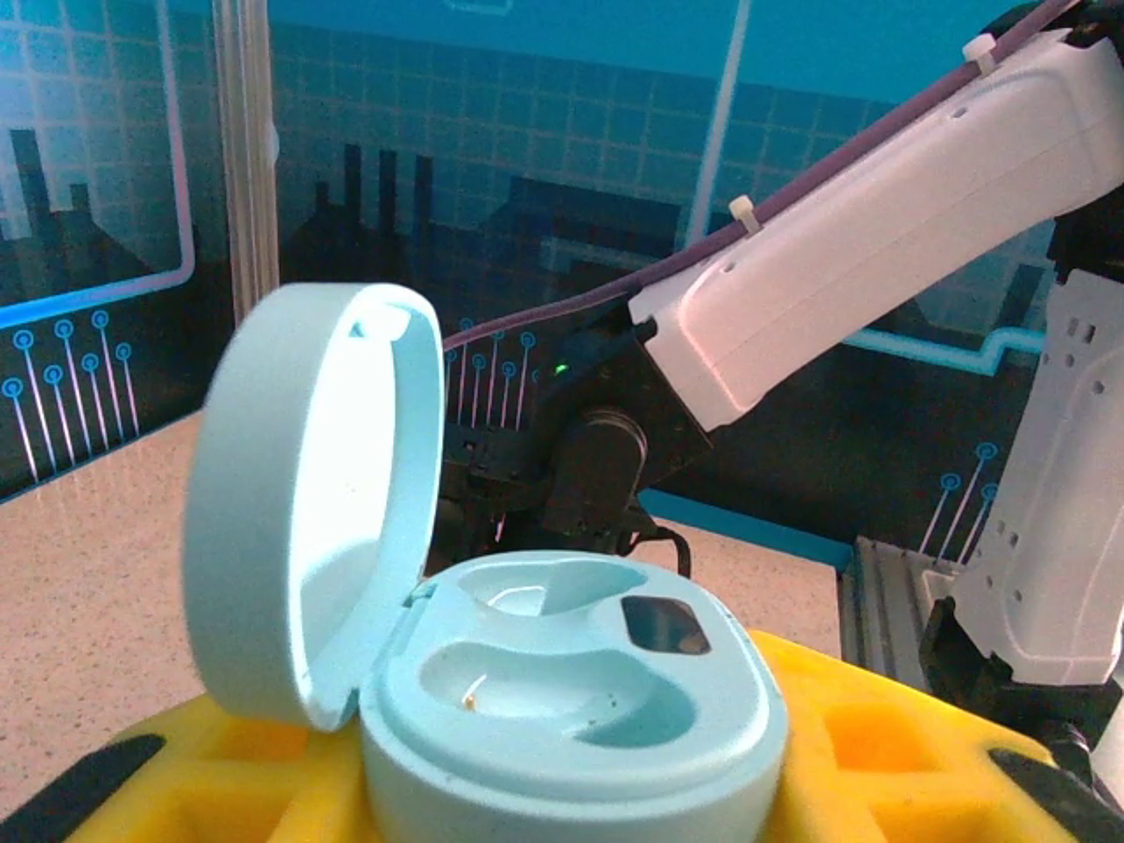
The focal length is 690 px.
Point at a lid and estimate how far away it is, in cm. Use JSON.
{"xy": [283, 490], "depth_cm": 4.8}
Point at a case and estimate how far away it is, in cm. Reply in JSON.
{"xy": [555, 698], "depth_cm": 6.5}
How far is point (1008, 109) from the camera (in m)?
0.23
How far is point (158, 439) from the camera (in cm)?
71.0
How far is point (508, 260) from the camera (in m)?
0.72
